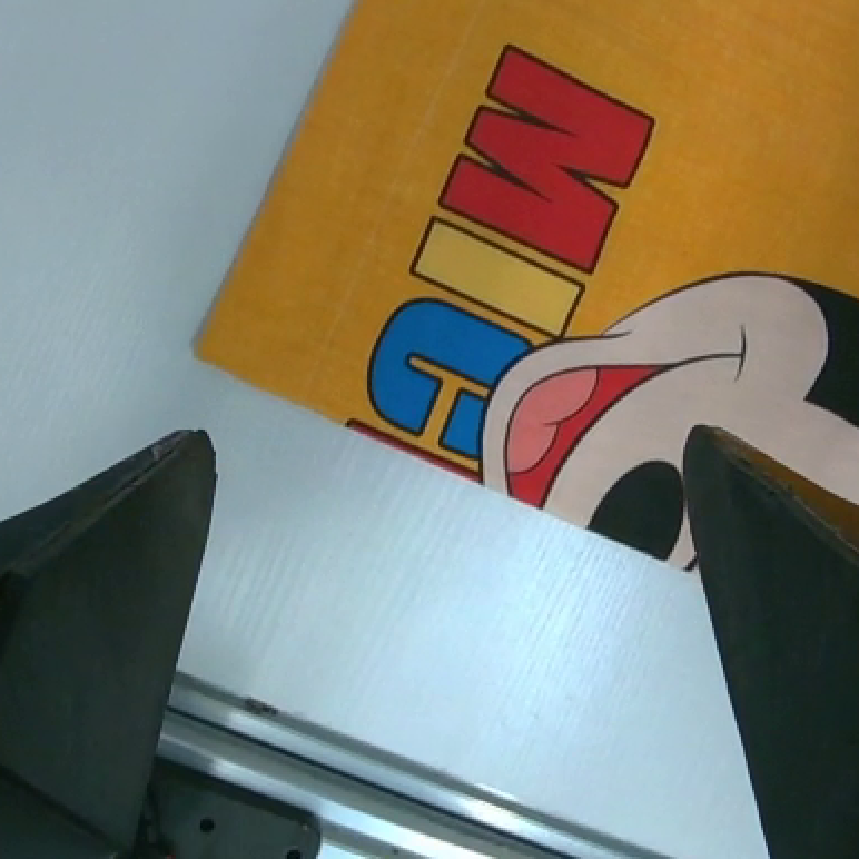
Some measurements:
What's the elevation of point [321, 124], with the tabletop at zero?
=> Approximately 0.0 in
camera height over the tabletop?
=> Approximately 14.7 in
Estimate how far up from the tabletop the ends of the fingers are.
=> Approximately 9.0 in
